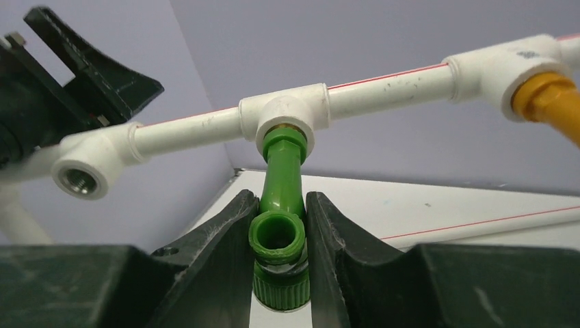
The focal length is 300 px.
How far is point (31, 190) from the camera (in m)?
0.48
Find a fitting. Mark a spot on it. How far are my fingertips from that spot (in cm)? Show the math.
Where the fingertips would meet: pixel (282, 198), depth: about 14.9 cm
Fitting: pixel (99, 150), depth: about 21.1 cm
Forward = object depth - fingertip depth = 21.1 - 14.9 = 6.2 cm
Right of the fingertips: about -13.3 cm
Down from the fingertips: about -2.7 cm
Total distance = sqrt(forward^2 + right^2 + down^2) = sqrt(6.2^2 + (-13.3)^2 + (-2.7)^2) = 14.9 cm
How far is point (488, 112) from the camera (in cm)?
54.8
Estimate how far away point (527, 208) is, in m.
0.56
